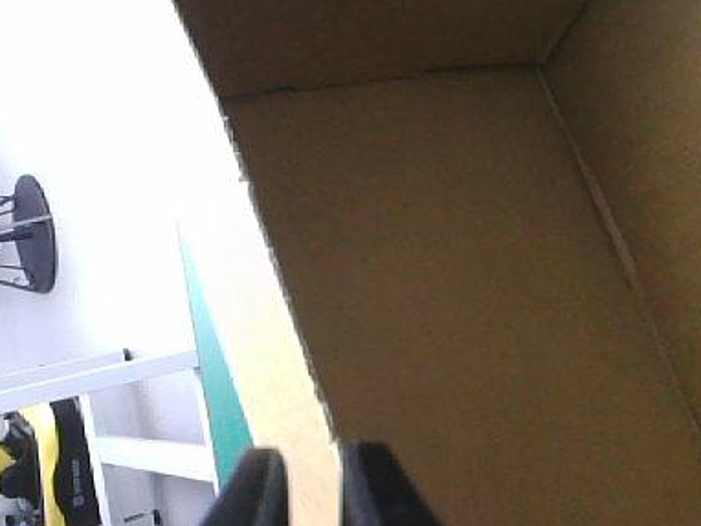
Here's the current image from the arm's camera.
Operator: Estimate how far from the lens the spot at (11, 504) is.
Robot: 365 cm
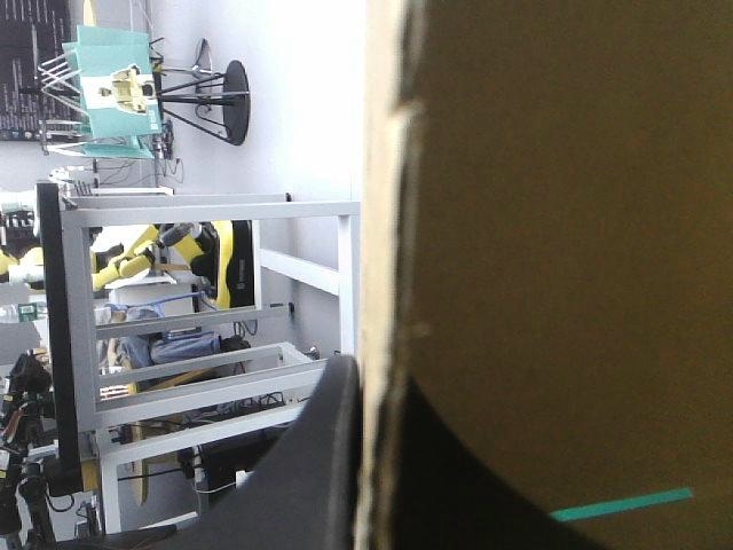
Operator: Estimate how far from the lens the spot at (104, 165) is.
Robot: 515 cm
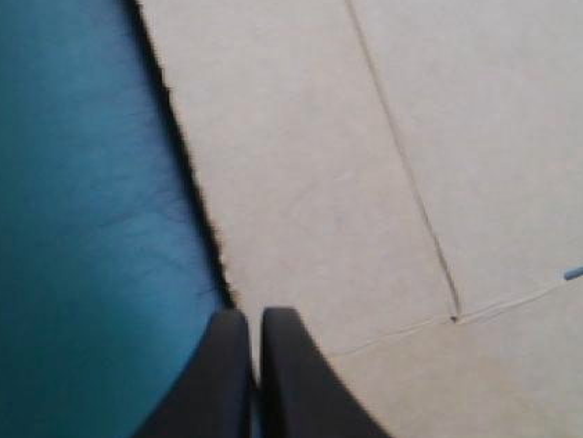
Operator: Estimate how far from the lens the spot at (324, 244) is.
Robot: 31 cm
